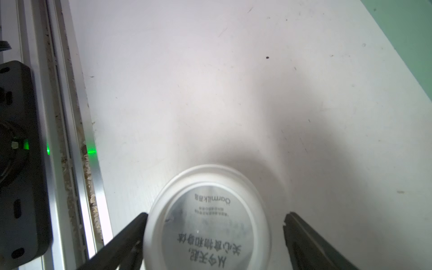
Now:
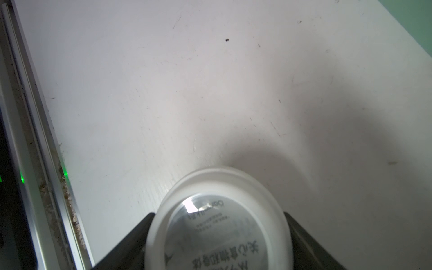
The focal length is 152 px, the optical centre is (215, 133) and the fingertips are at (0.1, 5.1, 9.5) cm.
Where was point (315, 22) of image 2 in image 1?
[344, 59]
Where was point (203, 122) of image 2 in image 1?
[238, 126]
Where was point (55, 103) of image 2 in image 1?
[93, 82]
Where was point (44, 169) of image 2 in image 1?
[67, 145]
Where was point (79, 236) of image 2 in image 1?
[94, 218]
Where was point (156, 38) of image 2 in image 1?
[201, 41]
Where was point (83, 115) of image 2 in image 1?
[120, 99]
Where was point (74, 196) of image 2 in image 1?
[101, 176]
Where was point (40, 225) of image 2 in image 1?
[58, 201]
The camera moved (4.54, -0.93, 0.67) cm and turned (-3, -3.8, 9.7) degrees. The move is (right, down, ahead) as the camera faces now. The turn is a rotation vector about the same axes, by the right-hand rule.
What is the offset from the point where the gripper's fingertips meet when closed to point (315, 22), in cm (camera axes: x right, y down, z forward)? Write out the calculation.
Same point in image 1: (344, 59)
Lens distortion: small
Corrected for the turn = (344, 59) rotated by (3, 3.8, -9.7) degrees = (350, 20)
Parallax in x = 350 - 315 = 35 px
Pixels from centre = 350 - 215 = 135 px
Depth = (focal length * move right - pixels from centre * move ahead) / parallax = (152 * 4.54 - 135 * 0.67) / 35 = (690.08 - 90.45) / 35 = 599.63 / 35 = 17.1 cm
Right of the camera: about 11.3 cm
Down from the camera: about -11.7 cm
From the fingertips = (right, down, depth) - fingertips = (11.3, -11.7, 17.1) - (0.1, 5.1, 9.5) = (11.2, -16.8, 7.6) cm
Would closing now pinch that exact spot? no
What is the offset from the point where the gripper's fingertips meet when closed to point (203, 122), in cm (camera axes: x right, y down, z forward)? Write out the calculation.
Same point in image 1: (238, 126)
Lens distortion: small
Corrected for the turn = (238, 126) rotated by (3, 3.8, -9.7) degrees = (246, 113)
Parallax in x = 246 - 203 = 43 px
Pixels from centre = 246 - 215 = 31 px
Depth = (focal length * move right - pixels from centre * move ahead) / parallax = (152 * 4.54 - 31 * 0.67) / 43 = (690.08 - 20.77) / 43 = 669.31 / 43 = 15.6 cm
Right of the camera = (x - centre x) * depth / focal length = (203 - 215) * 15.6 / 152 = -1.2 cm
Down from the camera = (y - centre y) * depth / focal length = (122 - 133) * 15.6 / 152 = -1.1 cm
From the fingertips = (right, down, depth) - fingertips = (-1.2, -1.1, 15.6) - (0.1, 5.1, 9.5) = (-1.3, -6.2, 6.1) cm
Would closing now pinch that exact spot? no
